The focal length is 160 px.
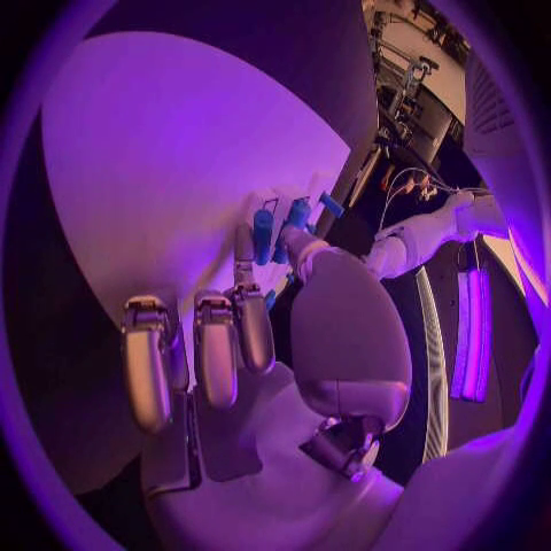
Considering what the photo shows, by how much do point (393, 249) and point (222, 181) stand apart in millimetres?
414

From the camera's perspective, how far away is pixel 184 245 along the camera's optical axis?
8.7cm

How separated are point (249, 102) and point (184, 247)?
0.258 ft

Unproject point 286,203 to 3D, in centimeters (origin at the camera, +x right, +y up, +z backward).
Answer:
(1.3, 5.1, -13.1)

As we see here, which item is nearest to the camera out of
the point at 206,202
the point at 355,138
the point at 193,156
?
the point at 193,156

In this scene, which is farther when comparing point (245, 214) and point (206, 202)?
point (245, 214)

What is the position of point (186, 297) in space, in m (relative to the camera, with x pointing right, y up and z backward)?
(-0.070, -0.015, -0.115)

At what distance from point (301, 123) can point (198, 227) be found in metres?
0.108

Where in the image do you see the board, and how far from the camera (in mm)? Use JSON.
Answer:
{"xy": [173, 195], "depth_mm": 64}

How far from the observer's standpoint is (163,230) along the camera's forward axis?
0.226 feet

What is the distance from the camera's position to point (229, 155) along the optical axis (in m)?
0.077

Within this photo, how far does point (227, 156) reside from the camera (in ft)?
0.251

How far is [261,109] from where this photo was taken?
0.235ft

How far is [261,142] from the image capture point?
8.9cm

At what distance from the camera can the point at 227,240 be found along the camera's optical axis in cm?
12.2

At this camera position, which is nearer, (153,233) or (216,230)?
(153,233)

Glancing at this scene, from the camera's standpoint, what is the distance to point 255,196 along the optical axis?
0.369 feet
